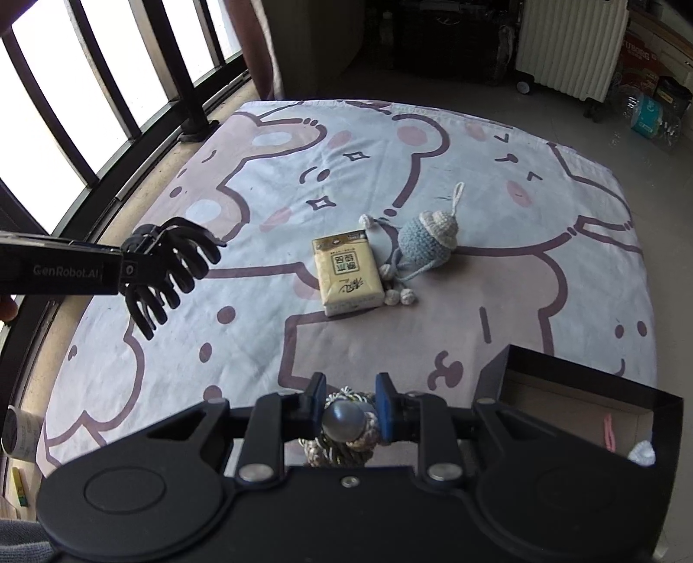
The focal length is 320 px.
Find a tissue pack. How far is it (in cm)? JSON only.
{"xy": [349, 277], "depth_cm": 28.8}
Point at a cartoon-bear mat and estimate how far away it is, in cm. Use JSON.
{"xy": [390, 143], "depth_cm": 42.2}
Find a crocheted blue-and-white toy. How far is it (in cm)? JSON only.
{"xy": [427, 243], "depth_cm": 28.2}
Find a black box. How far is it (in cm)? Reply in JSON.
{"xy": [581, 390], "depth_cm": 22.0}
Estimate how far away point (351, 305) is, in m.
0.290
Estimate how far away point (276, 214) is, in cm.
37.2
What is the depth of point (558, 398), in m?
0.239
